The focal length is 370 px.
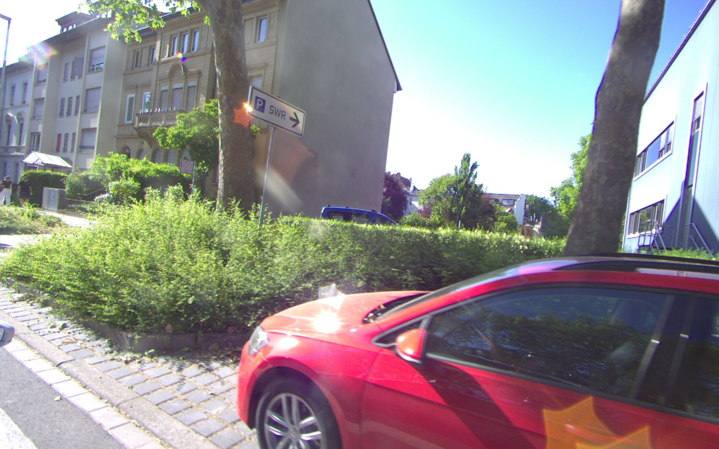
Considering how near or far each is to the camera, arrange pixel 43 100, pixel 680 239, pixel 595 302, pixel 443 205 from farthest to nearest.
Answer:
pixel 443 205, pixel 43 100, pixel 680 239, pixel 595 302

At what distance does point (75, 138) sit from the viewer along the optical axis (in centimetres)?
2895

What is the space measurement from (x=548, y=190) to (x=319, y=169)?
36.3 m

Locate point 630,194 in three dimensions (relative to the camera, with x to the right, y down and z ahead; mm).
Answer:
(2930, -416, 4023)

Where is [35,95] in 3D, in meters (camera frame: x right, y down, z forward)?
(-27.98, -11.48, 31.76)

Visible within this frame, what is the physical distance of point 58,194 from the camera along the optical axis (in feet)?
65.0

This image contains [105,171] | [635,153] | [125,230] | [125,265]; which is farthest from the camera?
[105,171]

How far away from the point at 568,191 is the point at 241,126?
46322 millimetres

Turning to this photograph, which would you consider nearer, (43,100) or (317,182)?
(317,182)

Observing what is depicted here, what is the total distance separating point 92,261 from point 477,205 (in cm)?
4075

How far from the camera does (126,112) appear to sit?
25.6 meters

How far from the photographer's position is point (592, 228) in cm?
409

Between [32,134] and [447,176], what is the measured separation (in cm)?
4051

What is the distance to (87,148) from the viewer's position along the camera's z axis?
26.4m

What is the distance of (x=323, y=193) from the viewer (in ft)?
73.1

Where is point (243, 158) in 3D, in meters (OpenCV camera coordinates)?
(-2.22, -1.37, 6.95)

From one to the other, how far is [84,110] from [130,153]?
6196mm

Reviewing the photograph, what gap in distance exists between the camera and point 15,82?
120ft

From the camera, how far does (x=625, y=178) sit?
13.1 ft

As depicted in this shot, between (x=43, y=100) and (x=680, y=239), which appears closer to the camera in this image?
(x=680, y=239)

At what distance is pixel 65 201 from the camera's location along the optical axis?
65.7 ft

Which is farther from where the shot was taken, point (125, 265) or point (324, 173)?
point (324, 173)

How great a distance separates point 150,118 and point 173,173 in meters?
4.76
